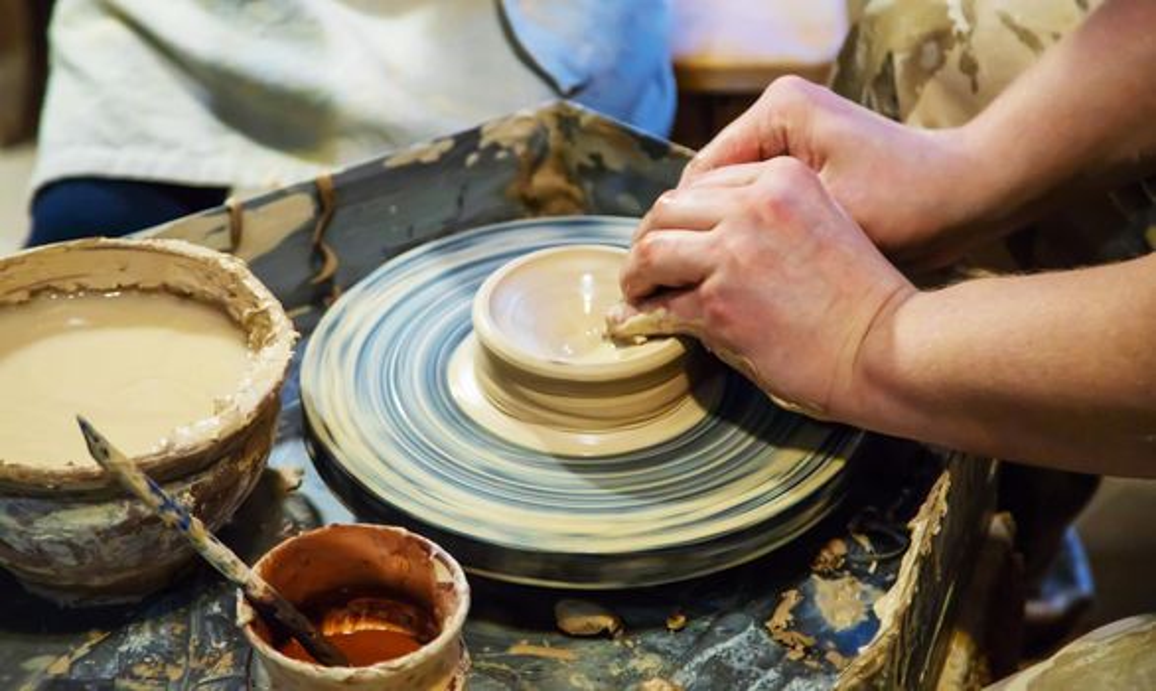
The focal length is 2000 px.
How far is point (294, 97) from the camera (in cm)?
141.7
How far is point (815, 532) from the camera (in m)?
1.026
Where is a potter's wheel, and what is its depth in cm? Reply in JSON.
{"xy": [527, 486], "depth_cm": 100.6}
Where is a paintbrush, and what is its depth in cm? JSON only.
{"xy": [212, 549], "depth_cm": 86.0}
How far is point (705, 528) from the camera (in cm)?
97.7
